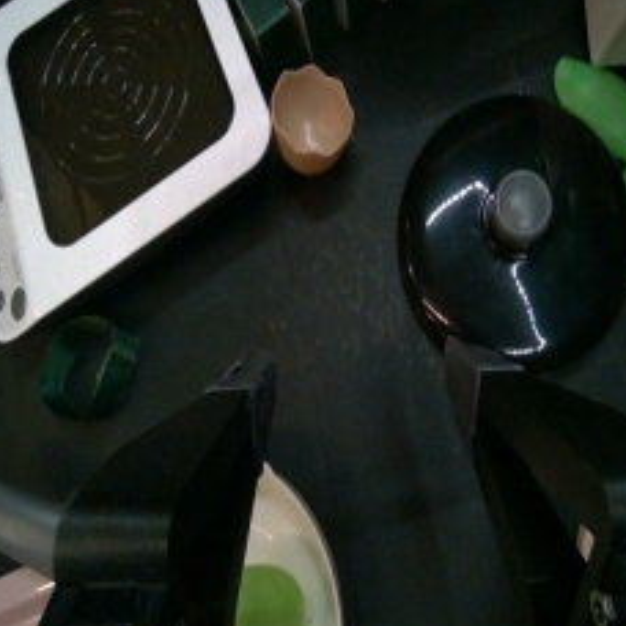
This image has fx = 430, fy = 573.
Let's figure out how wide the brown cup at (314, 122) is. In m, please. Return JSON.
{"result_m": 0.044}
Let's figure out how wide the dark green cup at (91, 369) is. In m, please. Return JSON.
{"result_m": 0.047}
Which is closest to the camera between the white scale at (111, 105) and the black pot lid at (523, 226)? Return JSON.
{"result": "black pot lid"}
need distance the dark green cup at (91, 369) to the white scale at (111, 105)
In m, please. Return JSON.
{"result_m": 0.114}
